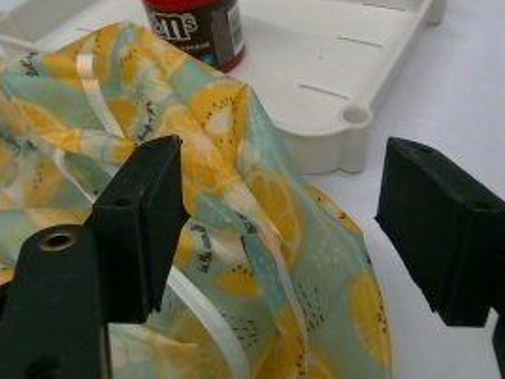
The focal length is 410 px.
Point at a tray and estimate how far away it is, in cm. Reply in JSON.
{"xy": [375, 12], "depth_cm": 32.9}
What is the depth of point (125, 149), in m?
0.162
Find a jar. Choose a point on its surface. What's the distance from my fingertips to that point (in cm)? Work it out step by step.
Where the fingertips would meet: pixel (278, 176), depth: about 11.2 cm
Jar: pixel (191, 2), depth: about 25.3 cm
Ahead = object depth - fingertip depth = 25.3 - 11.2 = 14.1 cm
Right of the fingertips: about -4.3 cm
Down from the fingertips: about -9.9 cm
Straight-line distance = sqrt(ahead^2 + right^2 + down^2) = sqrt(14.1^2 + (-4.3)^2 + (-9.9)^2) = 17.8 cm
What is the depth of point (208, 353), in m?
0.146
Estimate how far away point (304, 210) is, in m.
0.158
